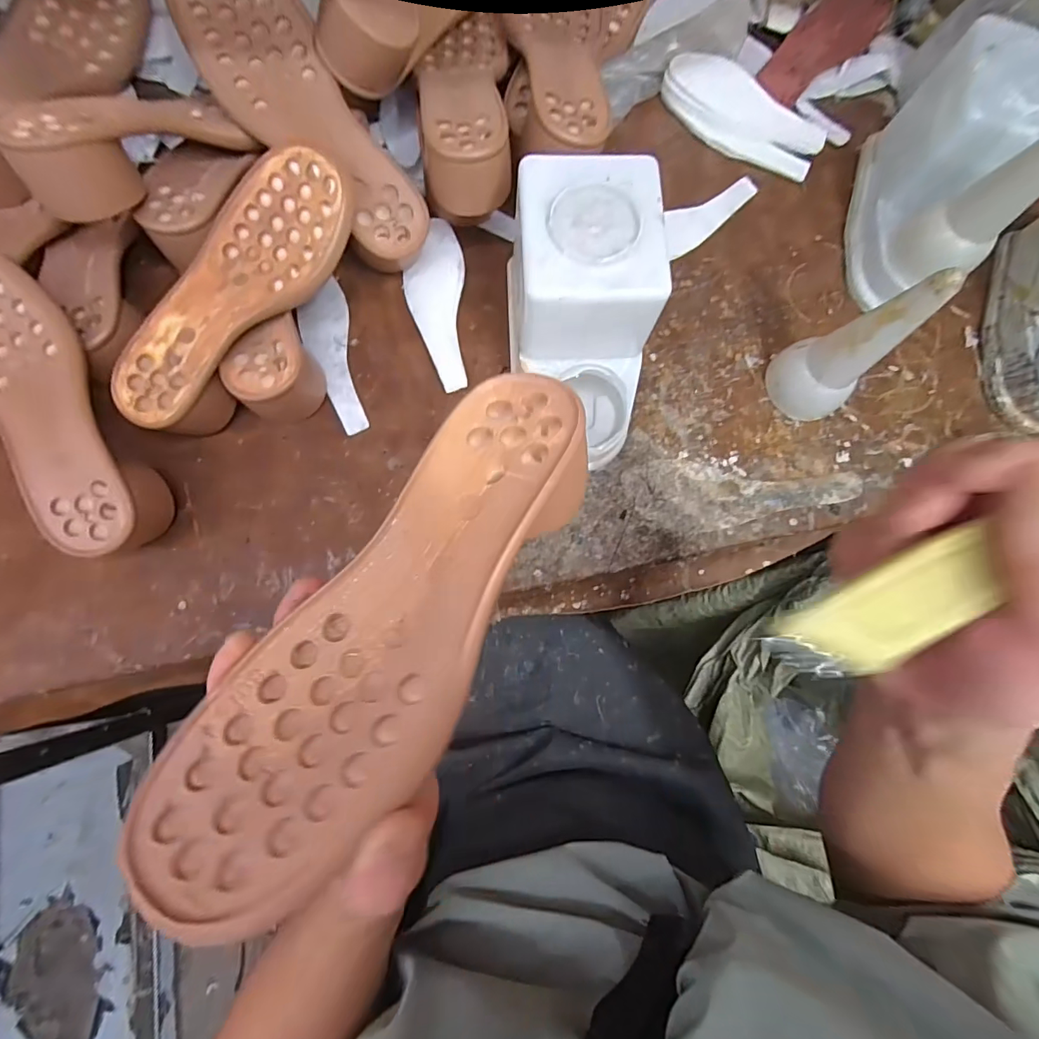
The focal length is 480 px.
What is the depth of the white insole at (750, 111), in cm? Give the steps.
Edge pixels: (669, 63), (808, 171)
Actual size: about 17.5 cm
Apparent size = sqrt((808 - 669)^2 + (171 - 63)^2) = 176 px
Distance = focal length * actual size / apparent size = 480 * 17.5 / 176 = 47.7 cm
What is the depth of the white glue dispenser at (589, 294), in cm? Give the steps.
Edge pixels: (591, 155), (591, 469)
Actual size: about 24.5 cm
Apparent size = 469 - 155 = 314 px
Distance = focal length * actual size / apparent size = 480 * 24.5 / 314 = 37.5 cm
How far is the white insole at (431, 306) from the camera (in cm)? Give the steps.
Edge pixels: (440, 219), (444, 390)
Actual size: about 15.4 cm
Apparent size = sqrt((444 - 440)^2 + (390 - 219)^2) = 171 px
Distance = focal length * actual size / apparent size = 480 * 15.4 / 171 = 43.2 cm
